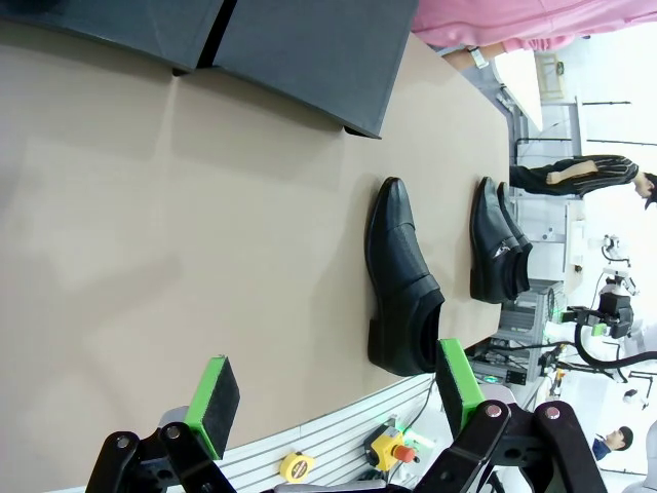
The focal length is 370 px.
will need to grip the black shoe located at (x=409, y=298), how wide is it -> roughly 82 mm
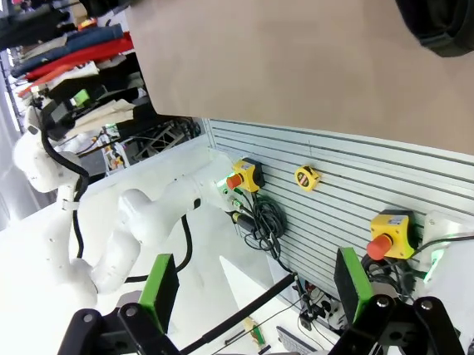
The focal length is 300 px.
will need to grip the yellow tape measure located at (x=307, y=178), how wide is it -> roughly 61 mm
